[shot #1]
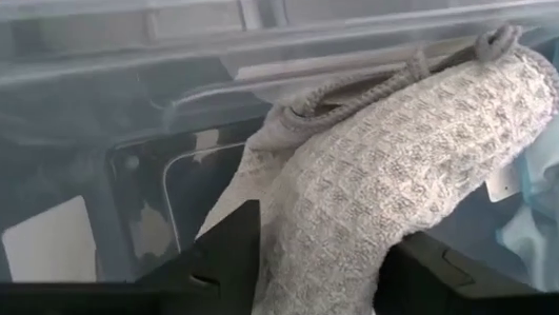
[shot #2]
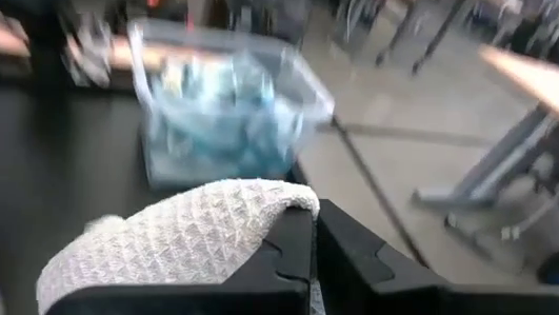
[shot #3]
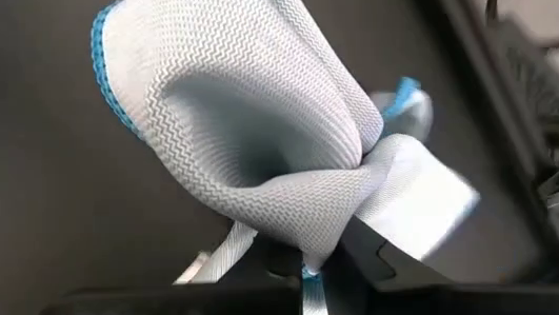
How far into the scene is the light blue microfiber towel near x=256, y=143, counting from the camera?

0.089 metres.

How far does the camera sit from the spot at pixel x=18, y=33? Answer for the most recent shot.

0.177 metres.

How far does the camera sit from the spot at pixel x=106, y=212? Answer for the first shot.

0.195 metres.

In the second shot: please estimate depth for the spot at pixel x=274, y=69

0.578 metres.

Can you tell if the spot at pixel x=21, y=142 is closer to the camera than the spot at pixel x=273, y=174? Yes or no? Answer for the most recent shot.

No.

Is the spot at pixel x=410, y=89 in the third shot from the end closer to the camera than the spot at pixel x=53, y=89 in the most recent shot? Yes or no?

Yes.

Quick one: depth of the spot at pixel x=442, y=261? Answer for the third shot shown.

0.244 metres.

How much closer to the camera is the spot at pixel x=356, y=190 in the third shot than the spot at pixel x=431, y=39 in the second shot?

3.542 metres.

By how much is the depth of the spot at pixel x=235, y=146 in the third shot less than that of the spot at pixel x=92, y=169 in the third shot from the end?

0.105 metres.

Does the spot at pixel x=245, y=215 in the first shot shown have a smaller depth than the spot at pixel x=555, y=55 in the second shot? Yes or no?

Yes.

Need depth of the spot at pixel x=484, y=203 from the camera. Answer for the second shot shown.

2.283 metres.

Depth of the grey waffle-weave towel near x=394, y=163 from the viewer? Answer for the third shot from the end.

0.083 metres.

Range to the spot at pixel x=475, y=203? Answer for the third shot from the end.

0.279 metres.

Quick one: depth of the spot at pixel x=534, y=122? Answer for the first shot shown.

0.093 metres.

